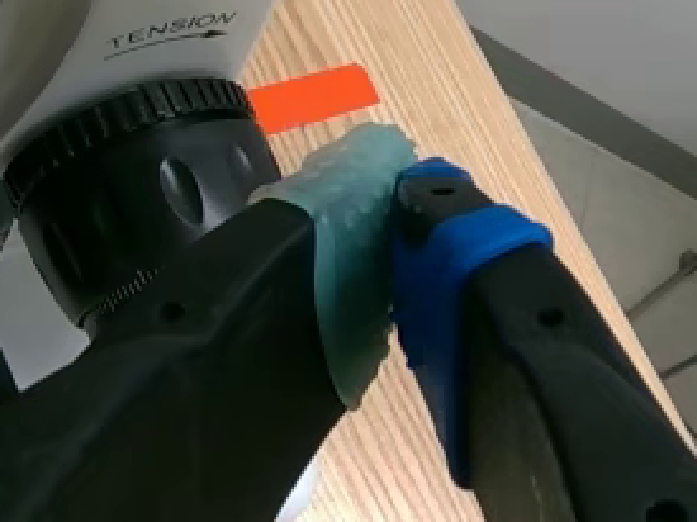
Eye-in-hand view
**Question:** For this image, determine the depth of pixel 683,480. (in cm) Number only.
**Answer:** 7.0

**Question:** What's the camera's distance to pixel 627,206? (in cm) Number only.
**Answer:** 145.9

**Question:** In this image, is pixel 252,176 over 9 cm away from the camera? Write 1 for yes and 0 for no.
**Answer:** 1

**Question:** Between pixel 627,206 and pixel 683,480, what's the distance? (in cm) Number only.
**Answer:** 144.8

